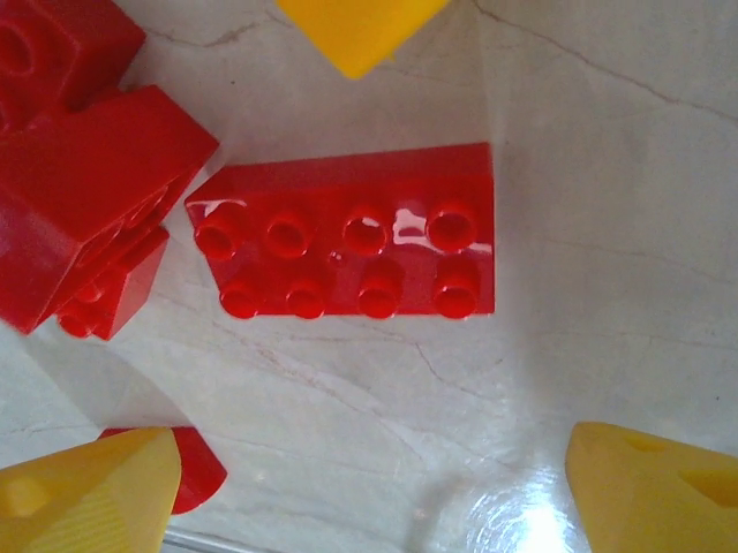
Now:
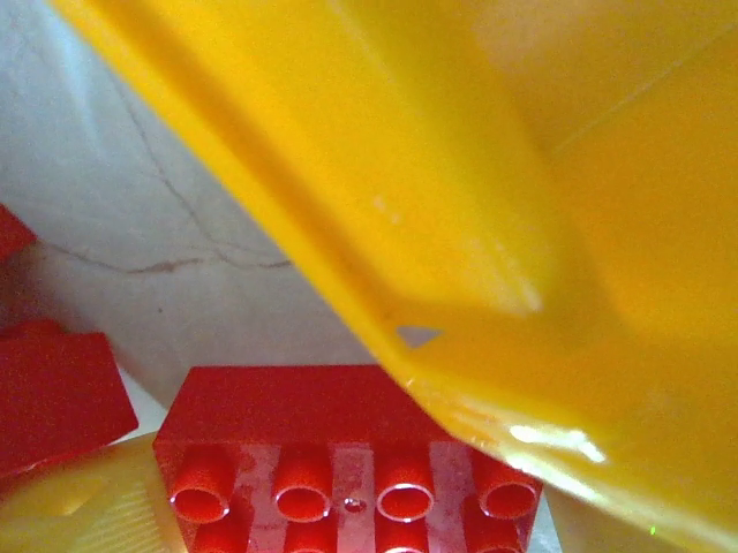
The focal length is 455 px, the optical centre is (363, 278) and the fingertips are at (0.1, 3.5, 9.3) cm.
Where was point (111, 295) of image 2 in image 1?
[194, 72]
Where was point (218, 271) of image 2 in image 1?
[272, 33]
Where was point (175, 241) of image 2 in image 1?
[235, 8]
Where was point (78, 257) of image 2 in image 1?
[167, 37]
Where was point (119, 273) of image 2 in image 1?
[198, 48]
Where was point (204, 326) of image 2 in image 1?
[268, 94]
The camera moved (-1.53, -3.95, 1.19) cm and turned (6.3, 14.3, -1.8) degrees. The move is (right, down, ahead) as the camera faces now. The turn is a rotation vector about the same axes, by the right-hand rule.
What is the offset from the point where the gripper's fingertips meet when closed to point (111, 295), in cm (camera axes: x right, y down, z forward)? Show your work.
Match in image 1: (194, 72)
Lens distortion: small
Without the rotation = (194, 72) rotated by (-6.3, -14.3, 1.8) degrees = (67, 100)
Disparity in y = 100 - 295 = -195 px
Pixels from centre = 100 - 278 = -178 px
Depth = (focal length * move down - pixels from centre * move ahead) / disparity = (455 * (-3.95) - (-178) * 1.19) / (-195) = (-1797.25 - (-211.82)) / (-195) = -1585.43 / (-195) = 8.1 cm
Right of the camera = (x - centre x) * depth / focal length = (111 - 363) * 8.1 / 455 = -4.5 cm
Down from the camera = (y - centre y) * depth / focal length = (295 - 278) * 8.1 / 455 = 0.3 cm
From the fingertips = (right, down, depth) - fingertips = (-4.5, 0.3, 8.1) - (0.1, 3.5, 9.3) = (-4.6, -3.2, -1.2) cm
Between the fingers? no
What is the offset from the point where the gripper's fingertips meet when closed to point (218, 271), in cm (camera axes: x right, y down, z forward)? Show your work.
Match in image 1: (272, 33)
Lens distortion: small
Without the rotation = (272, 33) rotated by (-6.3, -14.3, 1.8) degrees = (161, 73)
Disparity in y = 73 - 271 = -198 px
Pixels from centre = 73 - 278 = -205 px
Depth = (focal length * move down - pixels from centre * move ahead) / disparity = (455 * (-3.95) - (-205) * 1.19) / (-198) = (-1797.25 - (-243.95)) / (-198) = -1553.3 / (-198) = 7.8 cm
Right of the camera = (x - centre x) * depth / focal length = (218 - 363) * 7.8 / 455 = -2.5 cm
Down from the camera = (y - centre y) * depth / focal length = (271 - 278) * 7.8 / 455 = -0.1 cm
From the fingertips = (right, down, depth) - fingertips = (-2.5, -0.1, 7.8) - (0.1, 3.5, 9.3) = (-2.6, -3.6, -1.5) cm
Between the fingers? no
